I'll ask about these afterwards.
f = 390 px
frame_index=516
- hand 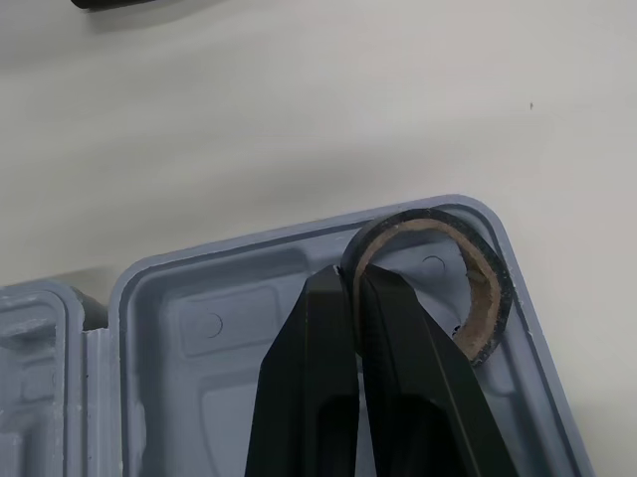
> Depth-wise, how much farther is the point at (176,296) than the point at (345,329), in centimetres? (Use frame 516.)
About 6.0 cm
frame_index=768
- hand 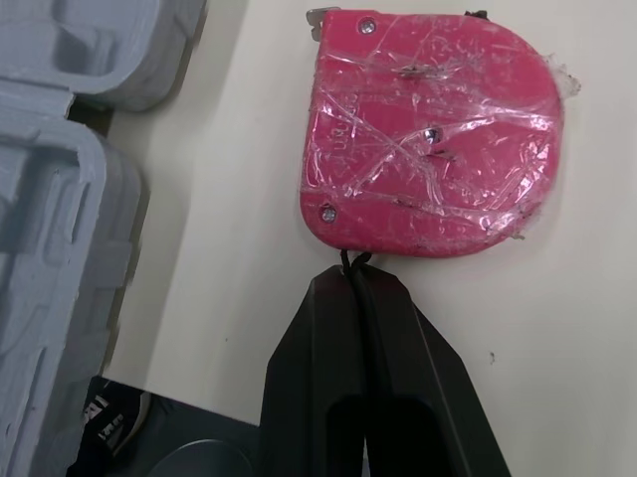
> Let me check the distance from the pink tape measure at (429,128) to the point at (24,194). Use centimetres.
About 10.8 cm
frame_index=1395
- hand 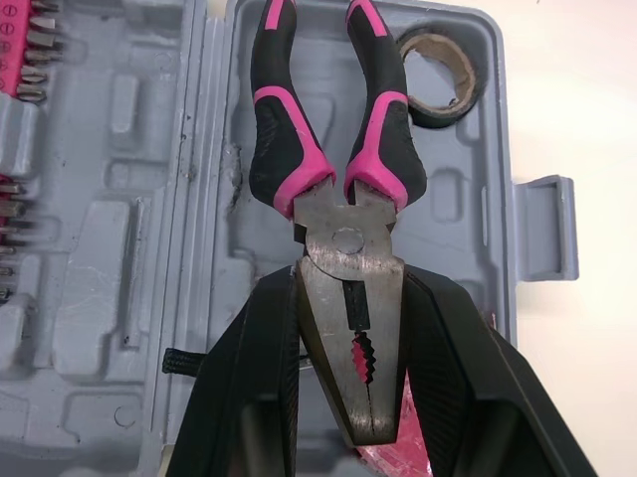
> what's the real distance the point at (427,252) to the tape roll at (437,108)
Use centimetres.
About 6.2 cm
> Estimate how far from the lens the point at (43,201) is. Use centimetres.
About 14.5 cm
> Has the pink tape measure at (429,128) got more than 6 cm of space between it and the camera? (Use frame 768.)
Yes
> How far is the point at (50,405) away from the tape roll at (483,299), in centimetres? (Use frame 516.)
About 13.5 cm
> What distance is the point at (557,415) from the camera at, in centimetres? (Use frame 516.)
About 9.9 cm
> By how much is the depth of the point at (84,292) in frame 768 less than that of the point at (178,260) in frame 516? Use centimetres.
2.5 cm
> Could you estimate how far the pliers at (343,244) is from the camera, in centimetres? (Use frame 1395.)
About 9.2 cm
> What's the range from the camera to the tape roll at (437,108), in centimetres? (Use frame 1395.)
About 16.6 cm
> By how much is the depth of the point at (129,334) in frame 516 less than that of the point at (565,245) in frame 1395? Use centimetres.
2.4 cm
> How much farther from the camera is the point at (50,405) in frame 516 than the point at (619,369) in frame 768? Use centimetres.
3.3 cm
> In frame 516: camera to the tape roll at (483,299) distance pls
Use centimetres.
About 10.3 cm
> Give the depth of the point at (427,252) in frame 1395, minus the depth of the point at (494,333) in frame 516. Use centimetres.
6.3 cm
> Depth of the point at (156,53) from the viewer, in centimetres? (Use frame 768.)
About 10.0 cm
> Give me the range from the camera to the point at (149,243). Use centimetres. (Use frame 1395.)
About 14.4 cm
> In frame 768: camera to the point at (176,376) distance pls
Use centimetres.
About 10.7 cm
